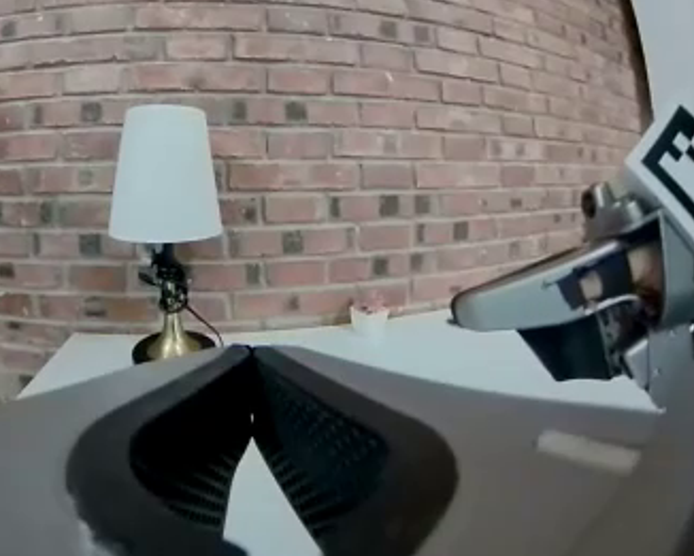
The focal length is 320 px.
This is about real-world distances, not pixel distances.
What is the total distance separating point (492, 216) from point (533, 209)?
0.488 feet

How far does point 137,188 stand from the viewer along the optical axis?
312 millimetres

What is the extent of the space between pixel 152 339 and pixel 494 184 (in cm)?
75.7

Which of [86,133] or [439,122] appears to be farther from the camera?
[439,122]

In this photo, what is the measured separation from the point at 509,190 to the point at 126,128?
0.796 meters

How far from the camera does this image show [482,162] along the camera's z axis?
27.31 inches

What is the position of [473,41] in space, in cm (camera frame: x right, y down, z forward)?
(32.1, -50.2, 61.3)

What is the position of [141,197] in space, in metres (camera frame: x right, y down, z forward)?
(-0.238, -0.087, 0.315)

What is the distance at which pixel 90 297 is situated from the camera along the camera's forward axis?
1.496ft

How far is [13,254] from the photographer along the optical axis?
1.233 feet

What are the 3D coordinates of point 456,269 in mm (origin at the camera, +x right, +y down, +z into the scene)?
(241, -14, 736)

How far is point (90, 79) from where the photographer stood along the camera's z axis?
345mm

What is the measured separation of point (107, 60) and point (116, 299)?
0.427 m

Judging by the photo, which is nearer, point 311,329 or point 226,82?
point 226,82

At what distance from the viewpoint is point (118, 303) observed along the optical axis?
1.572ft

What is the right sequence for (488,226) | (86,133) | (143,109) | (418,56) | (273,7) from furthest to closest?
(488,226), (418,56), (273,7), (86,133), (143,109)

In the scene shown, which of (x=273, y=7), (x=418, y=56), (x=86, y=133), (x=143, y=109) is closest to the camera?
(x=143, y=109)

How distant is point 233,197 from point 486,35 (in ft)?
2.267

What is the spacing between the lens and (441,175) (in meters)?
0.658

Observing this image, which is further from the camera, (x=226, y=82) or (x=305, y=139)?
(x=305, y=139)

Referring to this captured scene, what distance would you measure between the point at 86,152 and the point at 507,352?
79.5 cm

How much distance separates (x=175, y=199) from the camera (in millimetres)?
332

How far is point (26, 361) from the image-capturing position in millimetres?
438
